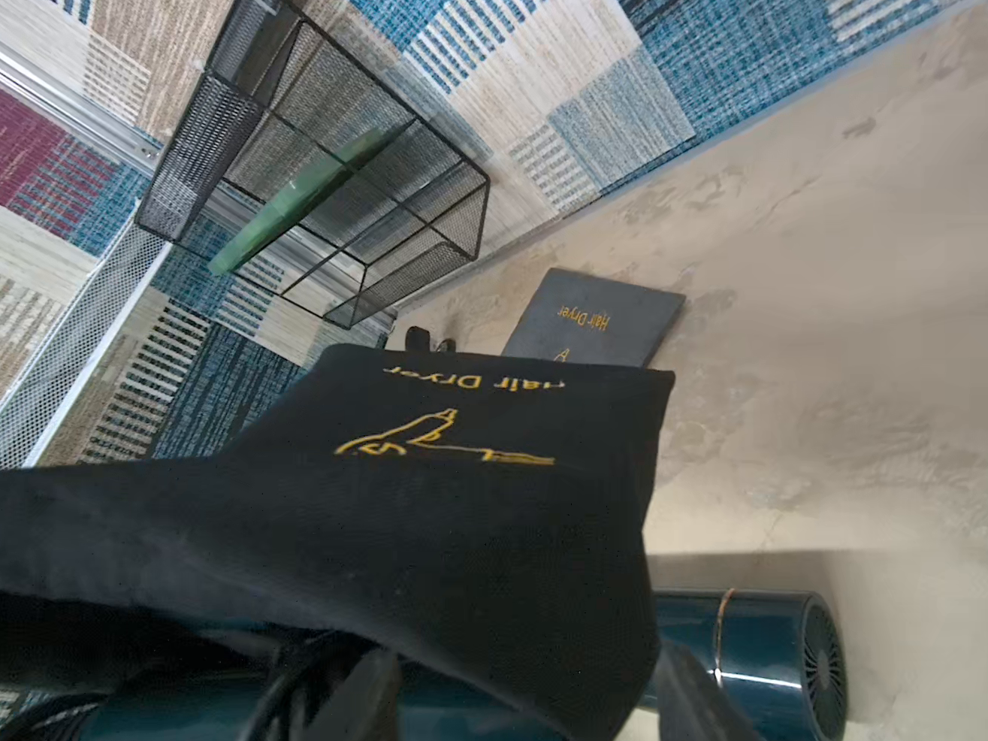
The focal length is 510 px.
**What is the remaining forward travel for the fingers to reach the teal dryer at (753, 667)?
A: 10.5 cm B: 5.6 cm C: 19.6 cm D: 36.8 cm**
A

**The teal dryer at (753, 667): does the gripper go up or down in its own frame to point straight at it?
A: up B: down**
B

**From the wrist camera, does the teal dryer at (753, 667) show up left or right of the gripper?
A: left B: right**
B

